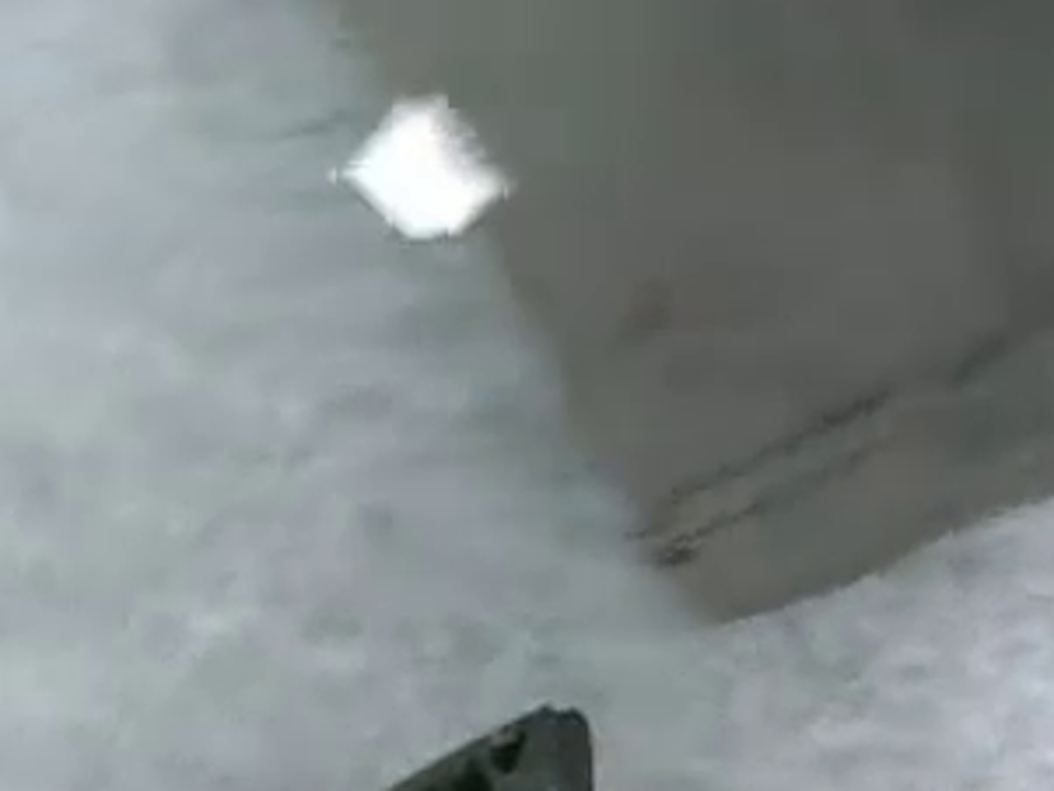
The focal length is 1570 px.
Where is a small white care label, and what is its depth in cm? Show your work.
Pixel: (418, 169)
Edges: (379, 125), (475, 221)
Span in the image = √((475 - 379)² + (221 - 125)²) = 136 px
Real span ≈ 1.8 cm
Distance from the camera = focal length · real span / span in the image = 1570 · 1.8 / 136 = 20.8 cm
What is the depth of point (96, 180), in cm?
24.3
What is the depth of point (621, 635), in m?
0.264
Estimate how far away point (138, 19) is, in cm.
23.9
